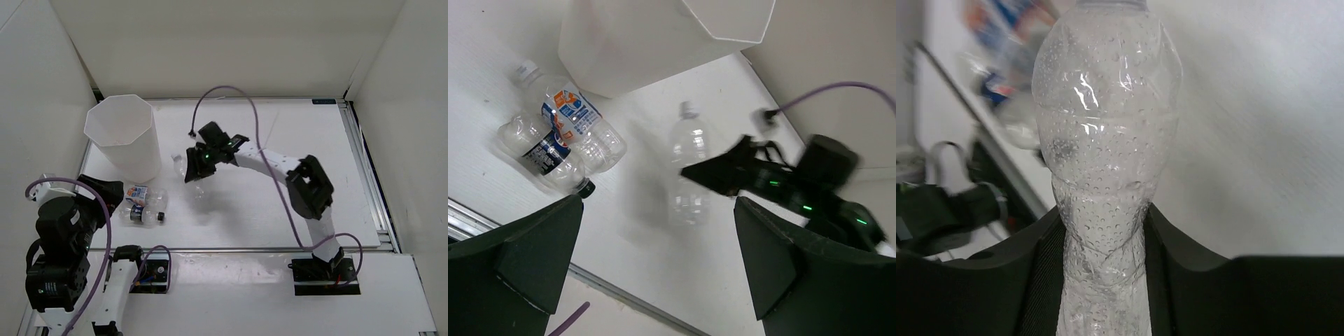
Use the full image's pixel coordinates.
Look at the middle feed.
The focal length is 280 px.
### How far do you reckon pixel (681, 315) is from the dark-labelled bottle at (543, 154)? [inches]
16.7 inches.

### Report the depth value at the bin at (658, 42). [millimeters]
297 millimeters.

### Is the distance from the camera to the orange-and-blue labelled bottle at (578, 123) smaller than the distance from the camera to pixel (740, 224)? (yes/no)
No.

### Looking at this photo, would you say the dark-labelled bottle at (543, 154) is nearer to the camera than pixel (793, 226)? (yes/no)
No.

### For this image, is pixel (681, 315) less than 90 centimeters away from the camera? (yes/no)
Yes.

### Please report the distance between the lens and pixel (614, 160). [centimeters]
45.3 centimeters.

